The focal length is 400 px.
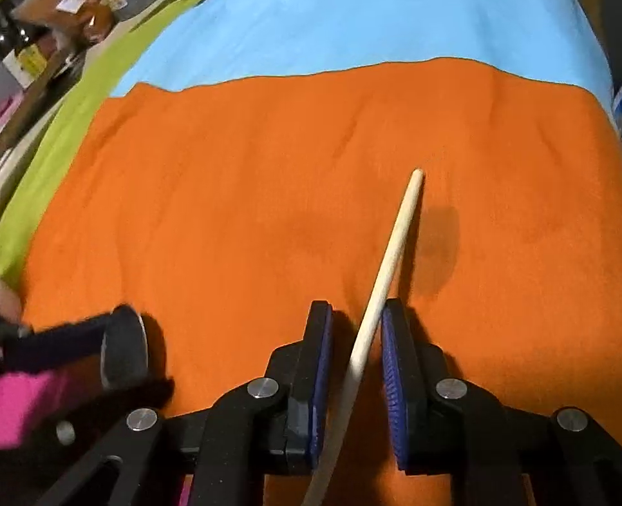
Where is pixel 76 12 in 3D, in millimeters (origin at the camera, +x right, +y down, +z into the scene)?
(-483, -448, 573)

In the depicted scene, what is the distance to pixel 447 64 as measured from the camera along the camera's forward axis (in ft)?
0.494

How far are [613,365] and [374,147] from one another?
116mm

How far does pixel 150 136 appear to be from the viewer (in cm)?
23.7

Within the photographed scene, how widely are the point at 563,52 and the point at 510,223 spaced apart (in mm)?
98

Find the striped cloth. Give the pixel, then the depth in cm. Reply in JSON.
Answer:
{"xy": [293, 167], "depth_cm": 16.6}

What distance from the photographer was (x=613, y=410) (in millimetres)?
80

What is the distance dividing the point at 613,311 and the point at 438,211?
6.6cm

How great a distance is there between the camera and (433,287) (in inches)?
4.53

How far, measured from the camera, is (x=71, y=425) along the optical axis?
112mm

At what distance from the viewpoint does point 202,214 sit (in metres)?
0.178

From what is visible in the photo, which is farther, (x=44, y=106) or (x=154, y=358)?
(x=44, y=106)

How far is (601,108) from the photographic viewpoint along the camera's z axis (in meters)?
0.120

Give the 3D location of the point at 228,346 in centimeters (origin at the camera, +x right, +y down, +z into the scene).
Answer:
(-2.9, 3.3, 13.6)

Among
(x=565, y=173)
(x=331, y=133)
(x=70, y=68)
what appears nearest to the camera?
(x=565, y=173)

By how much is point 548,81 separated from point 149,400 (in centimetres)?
20.3

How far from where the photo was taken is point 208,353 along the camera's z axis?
0.452 feet

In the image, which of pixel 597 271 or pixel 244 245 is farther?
pixel 244 245
